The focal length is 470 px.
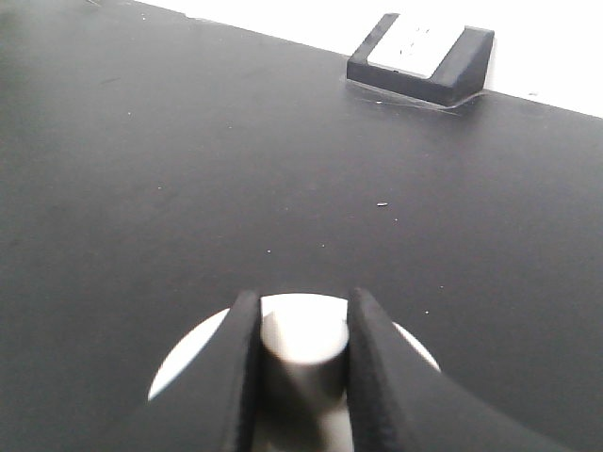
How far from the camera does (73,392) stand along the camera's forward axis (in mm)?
216

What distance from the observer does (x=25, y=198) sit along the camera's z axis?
0.357m

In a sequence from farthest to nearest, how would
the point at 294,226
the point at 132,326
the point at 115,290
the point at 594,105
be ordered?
the point at 594,105, the point at 294,226, the point at 115,290, the point at 132,326

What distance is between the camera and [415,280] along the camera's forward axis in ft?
0.926

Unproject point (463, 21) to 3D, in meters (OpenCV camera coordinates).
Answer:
(0.196, -0.229, 0.563)

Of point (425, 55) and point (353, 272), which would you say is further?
point (425, 55)

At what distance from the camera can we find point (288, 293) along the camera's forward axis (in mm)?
271

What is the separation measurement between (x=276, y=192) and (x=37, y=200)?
0.593ft

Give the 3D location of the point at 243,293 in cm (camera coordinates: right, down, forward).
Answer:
(-1.4, 2.1, 11.7)

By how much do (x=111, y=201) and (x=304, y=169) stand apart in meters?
0.156

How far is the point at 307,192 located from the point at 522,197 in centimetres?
16.8

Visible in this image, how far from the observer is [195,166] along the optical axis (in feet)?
1.322

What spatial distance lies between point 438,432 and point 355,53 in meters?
0.579

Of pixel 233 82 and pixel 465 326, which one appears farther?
pixel 233 82

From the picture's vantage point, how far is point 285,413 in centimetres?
10.5

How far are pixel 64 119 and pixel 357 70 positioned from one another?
34.2cm

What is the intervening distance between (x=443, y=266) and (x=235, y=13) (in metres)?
0.688

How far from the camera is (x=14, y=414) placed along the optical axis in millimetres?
206

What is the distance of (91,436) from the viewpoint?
198 mm

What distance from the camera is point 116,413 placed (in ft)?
0.678

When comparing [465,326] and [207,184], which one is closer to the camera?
[465,326]

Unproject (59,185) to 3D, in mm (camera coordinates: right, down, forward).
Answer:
(-192, -20, 373)

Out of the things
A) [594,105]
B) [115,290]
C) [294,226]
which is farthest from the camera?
[594,105]
